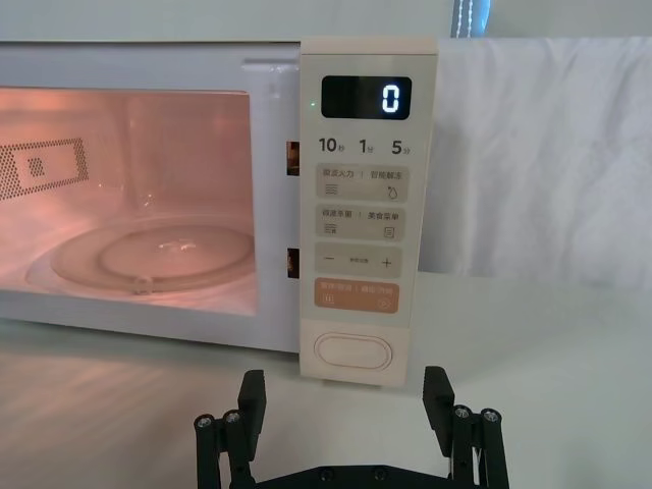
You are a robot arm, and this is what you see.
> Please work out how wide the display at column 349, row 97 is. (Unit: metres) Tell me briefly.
The breadth of the display at column 349, row 97 is about 0.023 m.
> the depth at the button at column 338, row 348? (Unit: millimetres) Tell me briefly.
The depth of the button at column 338, row 348 is 296 mm.
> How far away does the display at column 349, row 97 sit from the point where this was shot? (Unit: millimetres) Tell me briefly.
Measured from the camera, the display at column 349, row 97 is 236 mm away.
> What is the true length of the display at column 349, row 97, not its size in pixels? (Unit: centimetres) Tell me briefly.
Lengthwise, the display at column 349, row 97 comes in at around 5.2 cm.
